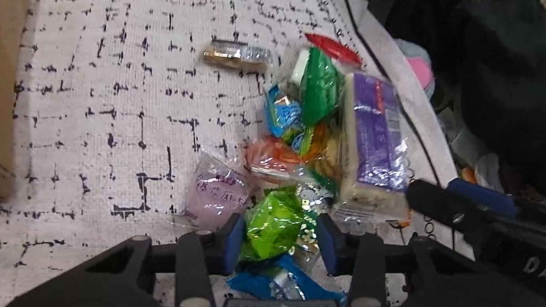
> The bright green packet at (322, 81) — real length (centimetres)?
I'd guess 4.9 centimetres.
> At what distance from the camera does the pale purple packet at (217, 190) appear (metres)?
Around 0.171 metres.
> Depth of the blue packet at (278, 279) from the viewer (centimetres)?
Approximately 13.9 centimetres.
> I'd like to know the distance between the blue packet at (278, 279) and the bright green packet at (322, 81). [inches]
My estimate is 5.1 inches.
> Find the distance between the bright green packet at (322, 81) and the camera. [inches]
7.6 inches from the camera.
